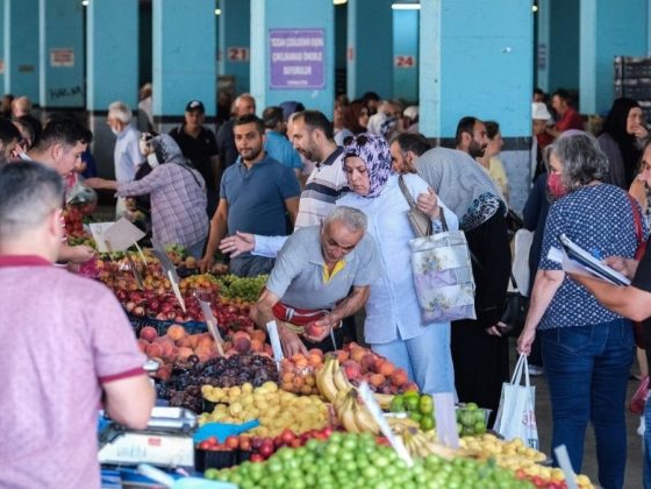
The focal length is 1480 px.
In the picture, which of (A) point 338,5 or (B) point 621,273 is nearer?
(B) point 621,273

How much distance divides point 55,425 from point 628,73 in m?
15.1

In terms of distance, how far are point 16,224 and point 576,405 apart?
374 centimetres

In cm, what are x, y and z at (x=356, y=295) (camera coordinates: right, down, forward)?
(15, 25, 739)

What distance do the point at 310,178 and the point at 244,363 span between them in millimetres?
1684

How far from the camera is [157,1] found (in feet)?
58.1

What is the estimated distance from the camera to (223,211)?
1024 cm

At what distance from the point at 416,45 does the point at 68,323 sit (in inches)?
1495

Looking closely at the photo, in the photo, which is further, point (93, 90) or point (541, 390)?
point (93, 90)

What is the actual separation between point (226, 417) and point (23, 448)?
248 cm

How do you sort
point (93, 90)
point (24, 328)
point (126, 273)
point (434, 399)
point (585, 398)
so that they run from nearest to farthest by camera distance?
1. point (24, 328)
2. point (434, 399)
3. point (585, 398)
4. point (126, 273)
5. point (93, 90)

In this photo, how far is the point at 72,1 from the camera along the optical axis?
28115mm

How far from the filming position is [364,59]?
2855 centimetres

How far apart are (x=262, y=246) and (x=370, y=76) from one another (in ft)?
68.0

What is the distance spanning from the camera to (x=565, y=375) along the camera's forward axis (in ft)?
22.7

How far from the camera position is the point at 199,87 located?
18378 millimetres

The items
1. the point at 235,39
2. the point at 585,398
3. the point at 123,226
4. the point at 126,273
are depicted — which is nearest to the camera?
the point at 585,398

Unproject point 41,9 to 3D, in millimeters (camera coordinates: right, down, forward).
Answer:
(-5342, -4403, 27892)

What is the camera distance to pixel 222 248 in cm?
808

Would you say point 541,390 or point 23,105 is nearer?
point 541,390

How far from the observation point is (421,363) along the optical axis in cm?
767

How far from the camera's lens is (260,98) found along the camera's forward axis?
47.1 ft

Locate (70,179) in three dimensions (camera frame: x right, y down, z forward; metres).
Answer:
(-1.95, -0.49, 11.32)
